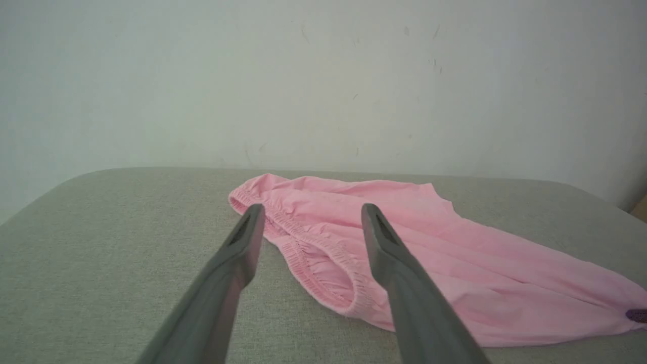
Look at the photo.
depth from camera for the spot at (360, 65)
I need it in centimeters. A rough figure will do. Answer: 52 cm
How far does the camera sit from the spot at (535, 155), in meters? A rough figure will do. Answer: 0.69 m
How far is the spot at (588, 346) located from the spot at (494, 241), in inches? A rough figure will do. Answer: 5 in
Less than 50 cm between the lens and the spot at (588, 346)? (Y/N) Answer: Y
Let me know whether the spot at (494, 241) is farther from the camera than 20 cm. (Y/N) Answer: Y
